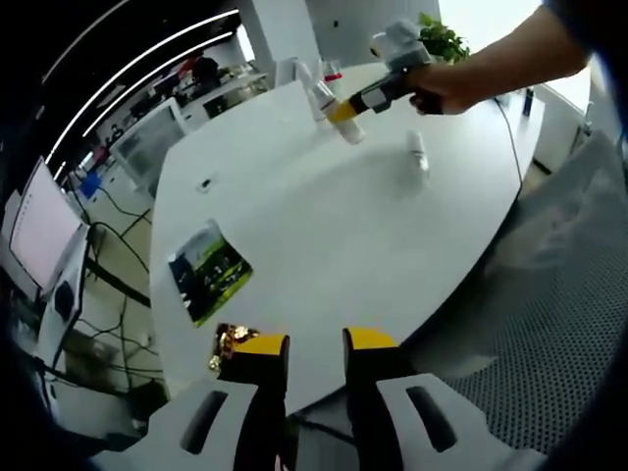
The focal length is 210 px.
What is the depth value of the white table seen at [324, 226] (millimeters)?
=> Roughly 274 millimetres from the viewpoint.
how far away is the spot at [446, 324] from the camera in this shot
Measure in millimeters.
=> Roughly 170 millimetres.
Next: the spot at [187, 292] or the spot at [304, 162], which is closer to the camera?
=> Going with the spot at [187, 292].
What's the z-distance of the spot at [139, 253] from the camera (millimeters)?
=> Maybe 1581 millimetres.
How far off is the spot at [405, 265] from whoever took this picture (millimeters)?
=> I'd estimate 217 millimetres.
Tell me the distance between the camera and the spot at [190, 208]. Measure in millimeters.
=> I'd estimate 382 millimetres.
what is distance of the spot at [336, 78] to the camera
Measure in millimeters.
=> Somewhere near 352 millimetres.
